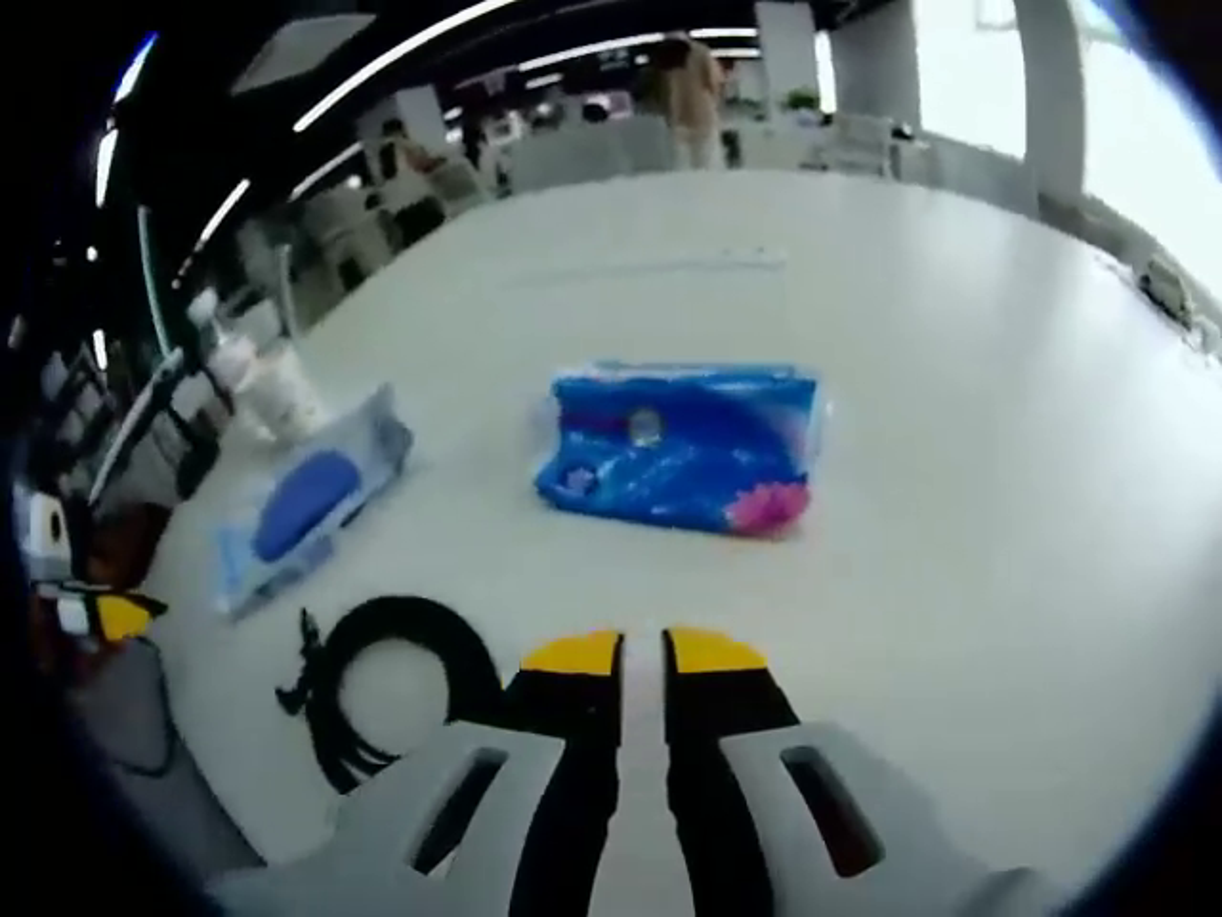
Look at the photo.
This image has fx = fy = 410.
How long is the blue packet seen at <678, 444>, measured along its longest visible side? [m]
~0.123 m.

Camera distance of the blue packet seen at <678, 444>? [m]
~0.196 m.

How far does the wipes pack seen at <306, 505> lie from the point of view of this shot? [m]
~0.211 m.

